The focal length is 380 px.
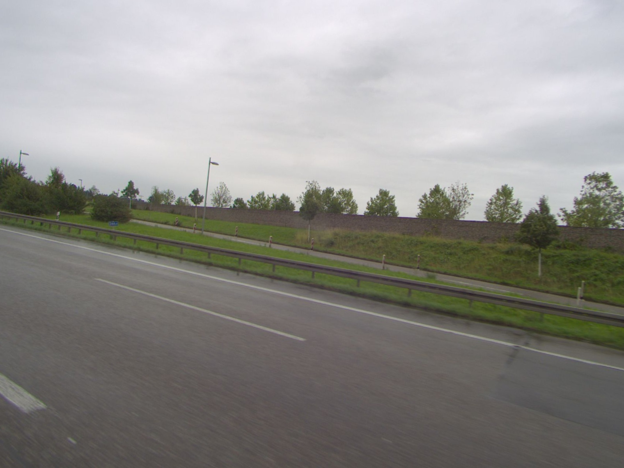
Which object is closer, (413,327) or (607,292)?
(413,327)

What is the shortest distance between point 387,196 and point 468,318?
2435 inches

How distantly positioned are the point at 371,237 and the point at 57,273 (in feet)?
104

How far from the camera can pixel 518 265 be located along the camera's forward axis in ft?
93.0

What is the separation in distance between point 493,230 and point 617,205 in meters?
11.2

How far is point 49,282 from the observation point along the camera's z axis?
320 inches

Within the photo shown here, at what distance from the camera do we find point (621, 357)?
7.95 m

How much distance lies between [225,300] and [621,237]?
30813mm

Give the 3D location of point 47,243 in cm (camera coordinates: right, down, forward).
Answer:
(-1174, 42, 1750)

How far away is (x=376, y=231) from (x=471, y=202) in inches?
399

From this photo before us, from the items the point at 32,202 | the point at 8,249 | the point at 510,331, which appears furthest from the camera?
the point at 32,202

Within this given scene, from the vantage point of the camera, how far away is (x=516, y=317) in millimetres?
12941

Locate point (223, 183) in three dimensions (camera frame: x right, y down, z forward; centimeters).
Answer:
(-1550, -843, 6830)

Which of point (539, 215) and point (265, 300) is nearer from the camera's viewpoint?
point (265, 300)

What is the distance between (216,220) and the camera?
6419 centimetres

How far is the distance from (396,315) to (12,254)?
11.4 meters

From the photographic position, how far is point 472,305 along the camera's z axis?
470 inches

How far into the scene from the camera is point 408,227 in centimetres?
3950

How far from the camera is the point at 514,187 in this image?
56137 mm

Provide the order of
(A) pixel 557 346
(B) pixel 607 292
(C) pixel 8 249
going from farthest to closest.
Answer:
1. (B) pixel 607 292
2. (C) pixel 8 249
3. (A) pixel 557 346

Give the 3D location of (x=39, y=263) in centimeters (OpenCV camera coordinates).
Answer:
(-744, 79, 1072)

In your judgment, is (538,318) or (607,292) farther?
(607,292)

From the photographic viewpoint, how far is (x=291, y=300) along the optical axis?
398 inches
